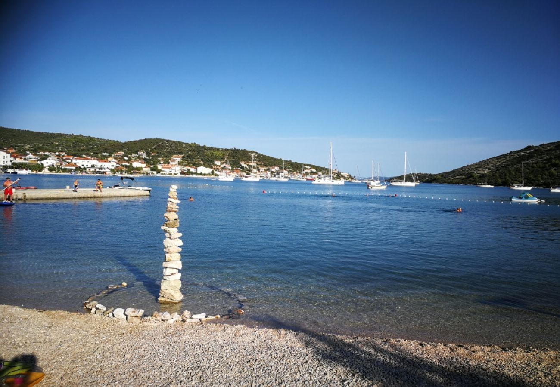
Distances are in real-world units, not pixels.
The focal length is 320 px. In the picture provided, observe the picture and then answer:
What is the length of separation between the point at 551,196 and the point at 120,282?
9754cm

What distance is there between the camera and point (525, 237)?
78.5 ft

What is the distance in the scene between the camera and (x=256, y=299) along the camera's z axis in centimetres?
955

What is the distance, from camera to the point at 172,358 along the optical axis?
18.5 feet

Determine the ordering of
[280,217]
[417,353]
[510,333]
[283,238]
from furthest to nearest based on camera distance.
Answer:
1. [280,217]
2. [283,238]
3. [510,333]
4. [417,353]

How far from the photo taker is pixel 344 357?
593cm

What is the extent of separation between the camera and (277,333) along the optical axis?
6.93 m

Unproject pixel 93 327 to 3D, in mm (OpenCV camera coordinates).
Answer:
(-3945, 2844, 6828)

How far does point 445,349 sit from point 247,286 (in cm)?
608

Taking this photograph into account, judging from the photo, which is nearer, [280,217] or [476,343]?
[476,343]

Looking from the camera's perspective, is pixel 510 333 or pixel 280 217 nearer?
pixel 510 333

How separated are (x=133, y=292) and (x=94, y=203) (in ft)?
101

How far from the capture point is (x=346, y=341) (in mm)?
6727

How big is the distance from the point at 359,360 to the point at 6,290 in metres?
10.0

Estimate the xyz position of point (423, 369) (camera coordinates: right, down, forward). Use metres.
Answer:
(2.49, 3.05, 5.60)

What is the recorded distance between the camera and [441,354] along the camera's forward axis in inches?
246

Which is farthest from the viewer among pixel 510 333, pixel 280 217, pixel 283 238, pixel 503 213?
pixel 503 213

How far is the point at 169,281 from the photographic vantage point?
8914mm

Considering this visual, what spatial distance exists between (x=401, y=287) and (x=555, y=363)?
5.13 metres

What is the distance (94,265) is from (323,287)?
8726 mm

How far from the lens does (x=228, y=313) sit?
838cm

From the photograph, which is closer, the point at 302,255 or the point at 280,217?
the point at 302,255

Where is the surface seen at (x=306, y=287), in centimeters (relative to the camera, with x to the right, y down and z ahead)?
(89, 315, 1088)
